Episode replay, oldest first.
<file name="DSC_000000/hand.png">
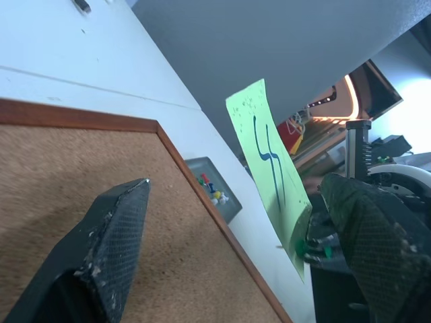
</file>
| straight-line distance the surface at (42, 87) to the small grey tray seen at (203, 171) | 221 mm. |
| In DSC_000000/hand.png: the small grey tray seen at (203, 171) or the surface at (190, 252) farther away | The small grey tray seen at (203, 171). |
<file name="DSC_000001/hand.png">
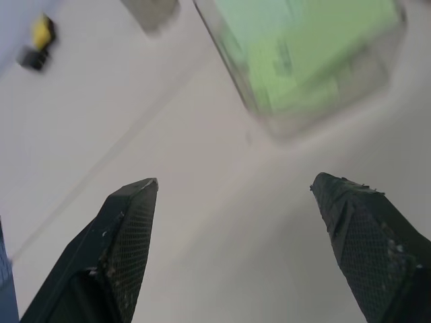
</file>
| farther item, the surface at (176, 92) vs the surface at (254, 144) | The surface at (176, 92). |
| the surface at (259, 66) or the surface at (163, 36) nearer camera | The surface at (259, 66). |
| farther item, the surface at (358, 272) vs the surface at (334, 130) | The surface at (334, 130). |
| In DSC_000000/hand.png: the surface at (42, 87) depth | 219 mm. |
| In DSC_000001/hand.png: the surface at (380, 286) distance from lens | 65 mm. |
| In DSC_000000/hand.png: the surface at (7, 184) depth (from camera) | 128 mm. |
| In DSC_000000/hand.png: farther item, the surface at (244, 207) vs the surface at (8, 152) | The surface at (244, 207). |
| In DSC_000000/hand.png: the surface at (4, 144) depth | 140 mm. |
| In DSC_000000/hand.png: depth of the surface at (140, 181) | 100 mm. |
